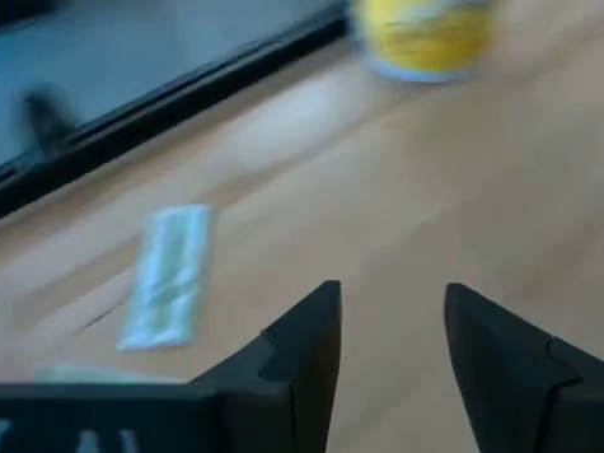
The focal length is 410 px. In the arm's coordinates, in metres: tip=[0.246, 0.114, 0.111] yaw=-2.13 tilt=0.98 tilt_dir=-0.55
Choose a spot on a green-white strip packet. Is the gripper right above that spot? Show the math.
Green-white strip packet: at (160, 320)
Where the gripper would land: (388, 410)
Gap right in the image ≈ -0.127 m
Gap up in the image ≈ 0.049 m
Image right, in the arm's axes = (cos(yaw), sin(yaw)) = (cos(-2.13), sin(-2.13)) = (-0.531, -0.848)
Image up, in the arm's axes = (-sin(yaw), cos(yaw)) = (0.848, -0.531)
Move = gap right × image right + gap up × image up = -0.127 × (-0.531, -0.848) + 0.049 × (0.848, -0.531) = (0.109, 0.082) m
Target = tip + move = (0.246, 0.114) + (0.109, 0.082) = (0.355, 0.196) m
Distance to move = √(0.109² + 0.082²) = 0.136 m
Lined up (within 0.02 m)? 0.136 ≥ 0.02, so no
